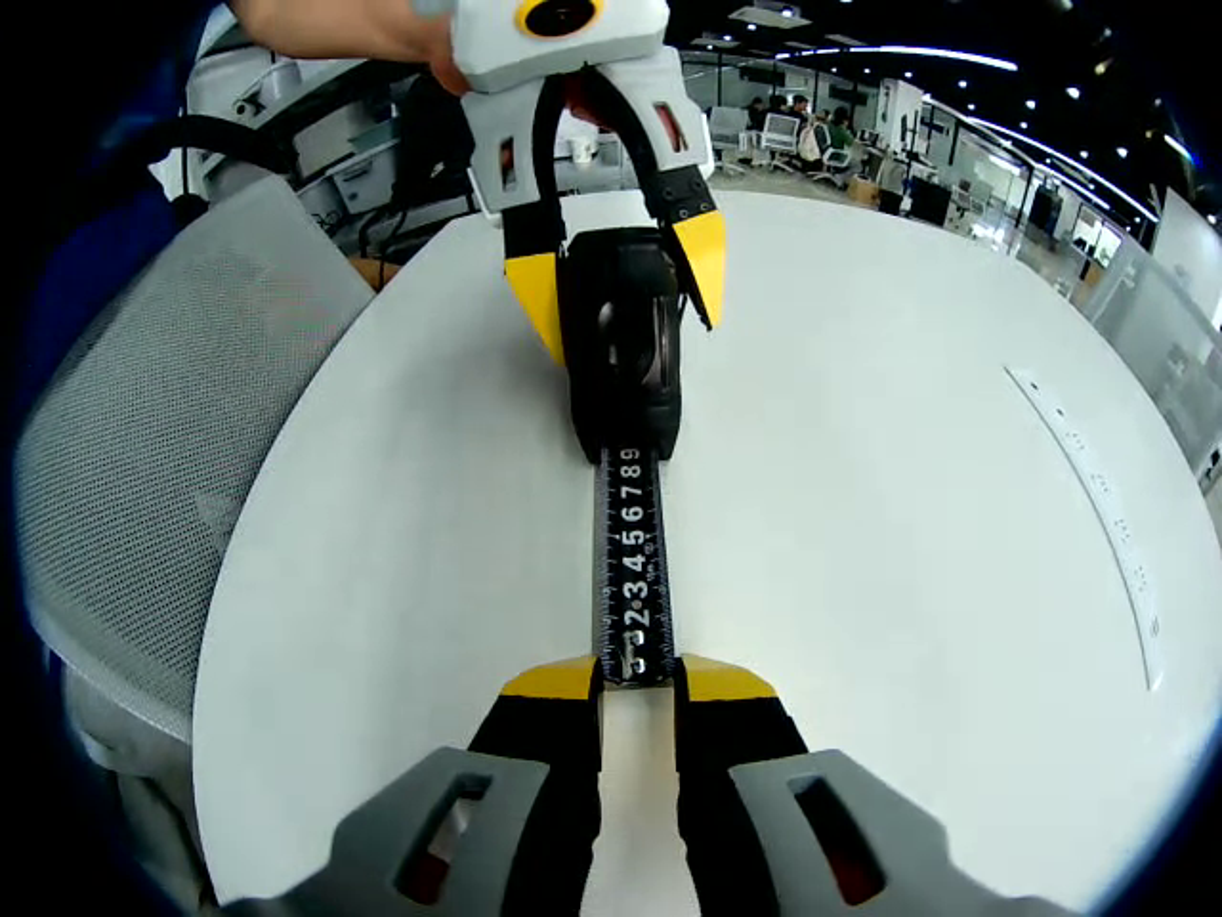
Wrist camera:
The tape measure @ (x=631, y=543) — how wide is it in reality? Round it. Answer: approx. 2 cm
